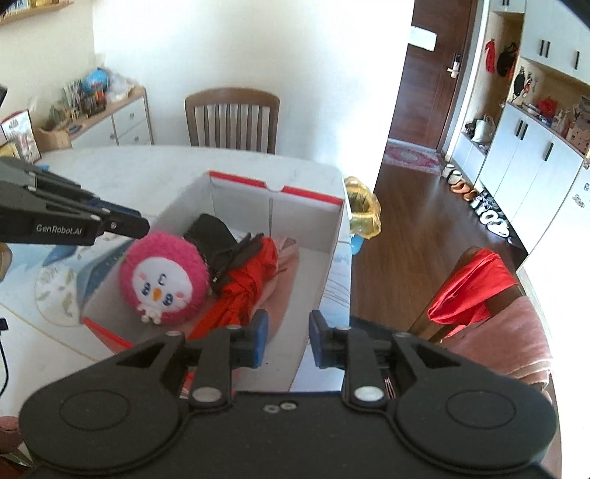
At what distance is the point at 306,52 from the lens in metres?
0.98

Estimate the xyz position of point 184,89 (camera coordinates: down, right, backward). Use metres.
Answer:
(-0.825, -0.527, -1.146)

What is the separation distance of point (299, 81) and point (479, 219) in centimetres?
179.6

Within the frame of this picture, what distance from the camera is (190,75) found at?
109.3 cm

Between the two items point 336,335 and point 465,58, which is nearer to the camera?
point 336,335

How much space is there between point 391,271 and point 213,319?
4.391 feet

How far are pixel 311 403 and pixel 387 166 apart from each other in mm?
2550

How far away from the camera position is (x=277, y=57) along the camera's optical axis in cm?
101.4

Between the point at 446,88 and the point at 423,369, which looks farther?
the point at 446,88

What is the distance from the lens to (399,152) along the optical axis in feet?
8.32

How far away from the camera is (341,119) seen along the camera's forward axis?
1.20 metres

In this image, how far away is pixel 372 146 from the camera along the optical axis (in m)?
1.28

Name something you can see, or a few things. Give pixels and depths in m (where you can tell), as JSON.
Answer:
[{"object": "box", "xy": [334, 236]}, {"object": "plush", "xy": [164, 282], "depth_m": 0.242}]

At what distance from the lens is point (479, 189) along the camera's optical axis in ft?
6.70

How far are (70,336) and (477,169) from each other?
285.9 cm

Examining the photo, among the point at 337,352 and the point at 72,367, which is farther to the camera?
the point at 72,367

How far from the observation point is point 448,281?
0.50 m

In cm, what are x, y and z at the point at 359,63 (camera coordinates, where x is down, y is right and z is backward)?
(-84.1, 31.6, -99.1)
